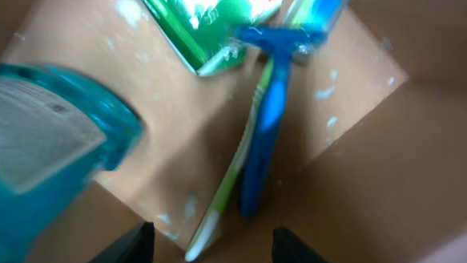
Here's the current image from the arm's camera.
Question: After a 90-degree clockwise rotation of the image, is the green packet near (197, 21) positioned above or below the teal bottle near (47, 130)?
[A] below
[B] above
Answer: A

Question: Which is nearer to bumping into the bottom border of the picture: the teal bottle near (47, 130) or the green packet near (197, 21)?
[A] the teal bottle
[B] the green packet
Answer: A

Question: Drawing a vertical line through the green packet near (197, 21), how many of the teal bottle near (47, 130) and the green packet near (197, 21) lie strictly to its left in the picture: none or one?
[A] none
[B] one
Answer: B

